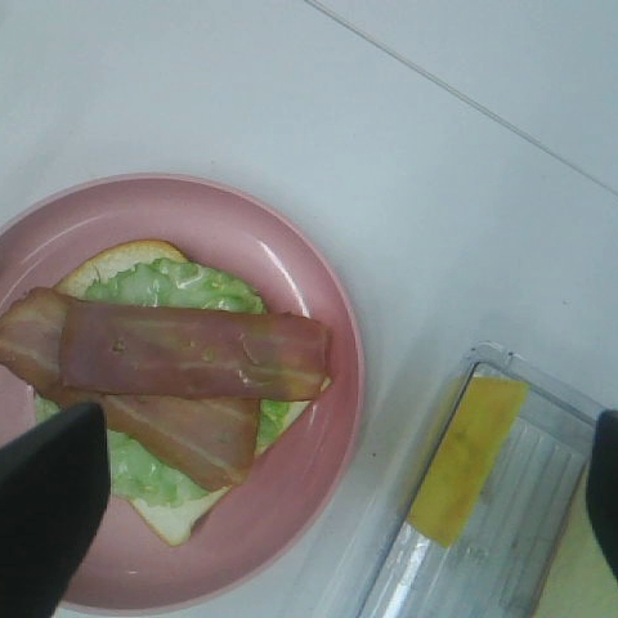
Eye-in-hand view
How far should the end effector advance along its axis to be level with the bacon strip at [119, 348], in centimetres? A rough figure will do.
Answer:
about 17cm
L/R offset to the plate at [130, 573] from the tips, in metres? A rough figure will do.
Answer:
left: 0.10m
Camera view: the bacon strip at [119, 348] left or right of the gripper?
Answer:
left
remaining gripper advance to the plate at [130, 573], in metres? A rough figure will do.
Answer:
about 0.14m
